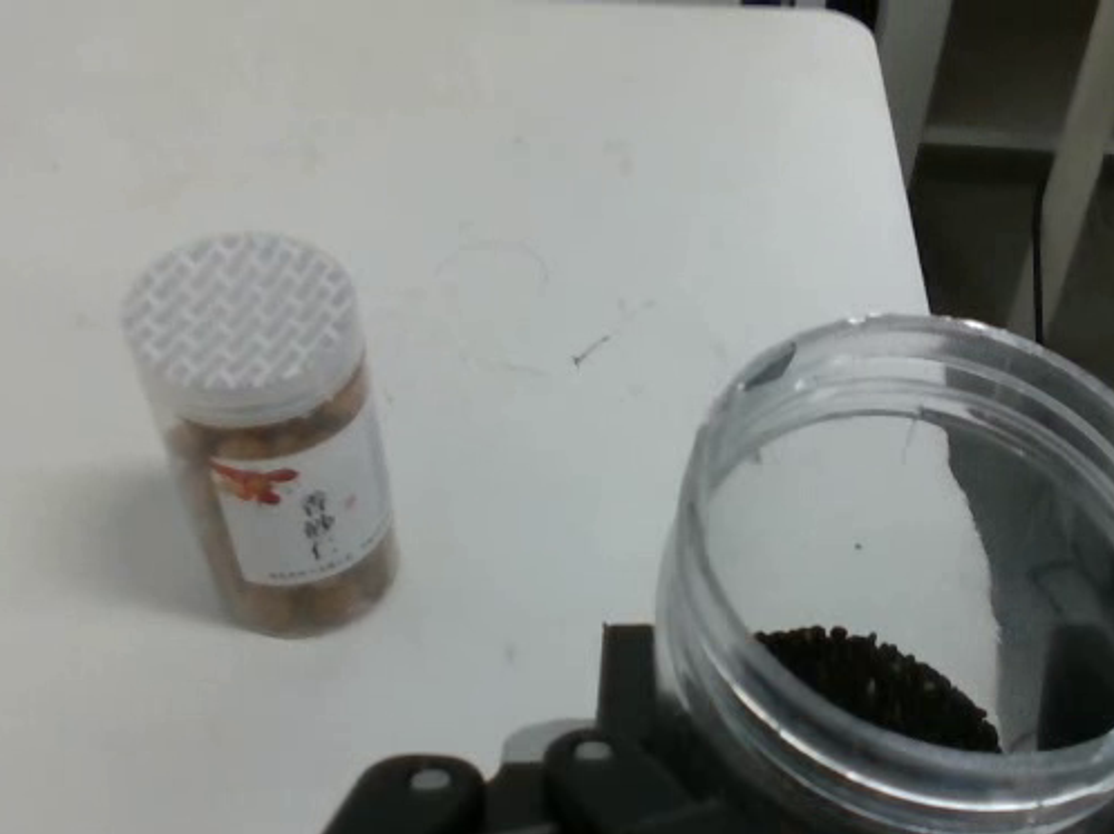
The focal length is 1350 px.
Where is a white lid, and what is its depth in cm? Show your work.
Location: (242, 323)
Opposite edges: (133, 352), (356, 307)
Span in the image = √((356 − 133)² + (352 − 307)²) = 227 px
Physical span ≈ 6.1 cm
Depth = focal length × physical span / span in the image = 1350 × 6.1 / 227 = 36.3 cm
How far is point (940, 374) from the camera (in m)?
0.188
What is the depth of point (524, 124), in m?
0.640
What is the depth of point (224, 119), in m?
0.632
